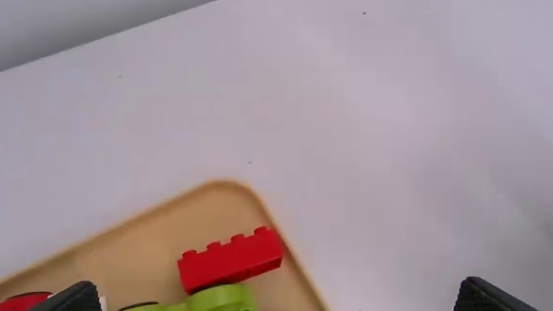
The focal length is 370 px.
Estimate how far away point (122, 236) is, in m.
0.26
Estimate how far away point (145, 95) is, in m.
0.33
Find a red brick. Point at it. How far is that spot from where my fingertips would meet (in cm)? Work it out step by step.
Where the fingertips would meet: at (279, 301), depth ≈ 9.5 cm
Red brick: at (231, 260), depth ≈ 23.2 cm
Ahead = object depth - fingertip depth = 23.2 - 9.5 = 13.7 cm
Right of the fingertips ≈ -2.9 cm
Down from the fingertips ≈ 2.4 cm
Distance = sqrt(ahead^2 + right^2 + down^2) = sqrt(13.7^2 + (-2.9)^2 + 2.4^2) = 14.2 cm
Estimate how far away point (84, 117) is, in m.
0.31
